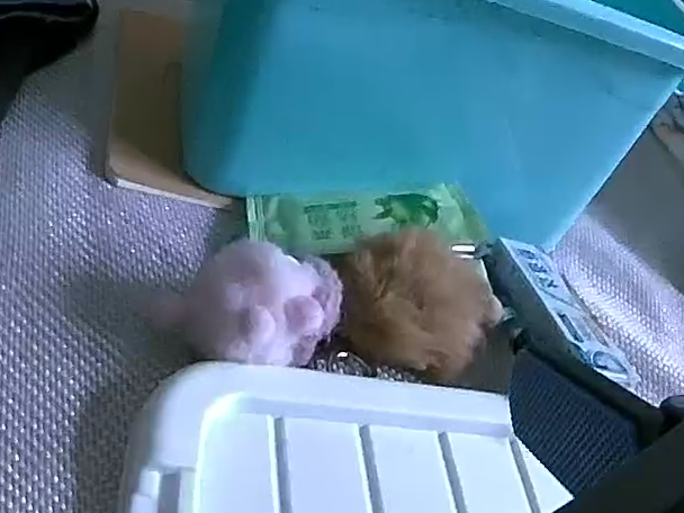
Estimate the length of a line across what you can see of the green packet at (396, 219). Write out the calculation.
True size ~ 10.8 cm
Edge pixels: (247, 223), (481, 218)
Size in pixels = sqrt((481 - 247)**2 + (223 - 218)**2) = 234 px
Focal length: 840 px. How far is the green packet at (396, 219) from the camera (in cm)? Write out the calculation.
Depth = focal length * true size / size in pixels = 840 * 10.8 / 234 = 38.8 cm
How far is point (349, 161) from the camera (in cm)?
38.9
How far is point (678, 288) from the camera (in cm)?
46.2
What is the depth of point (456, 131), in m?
0.381
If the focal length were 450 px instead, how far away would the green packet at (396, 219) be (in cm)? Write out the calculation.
Depth = focal length * true size / size in pixels = 450 * 10.8 / 234 = 20.8 cm
